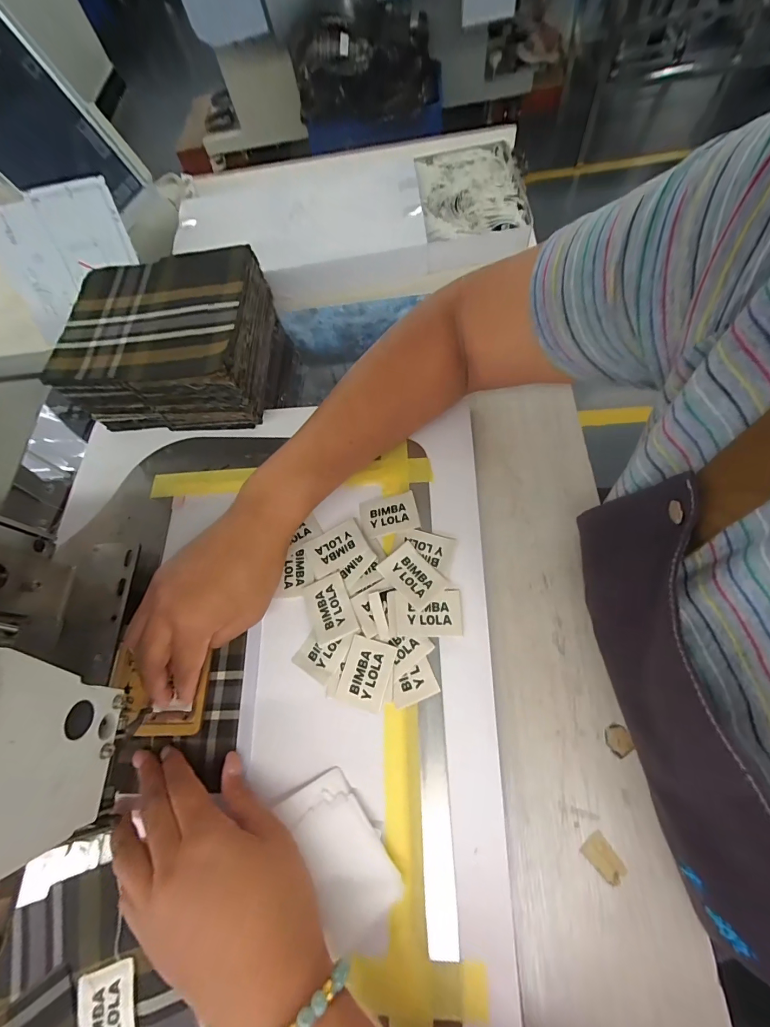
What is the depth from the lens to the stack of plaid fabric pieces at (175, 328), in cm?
38.4
